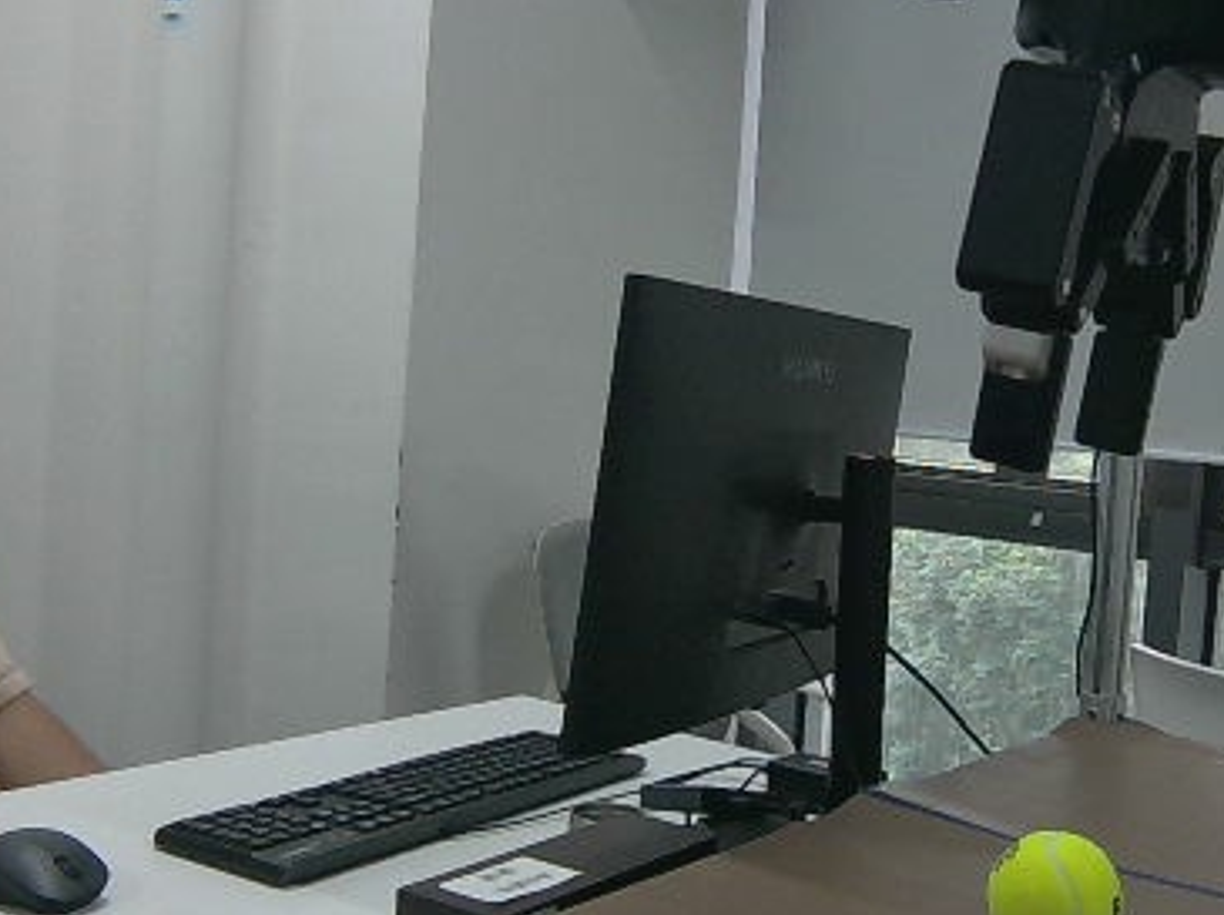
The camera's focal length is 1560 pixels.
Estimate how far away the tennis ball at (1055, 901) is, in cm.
79.2
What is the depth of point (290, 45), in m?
2.317
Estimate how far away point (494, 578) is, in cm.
238.3
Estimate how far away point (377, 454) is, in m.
2.228
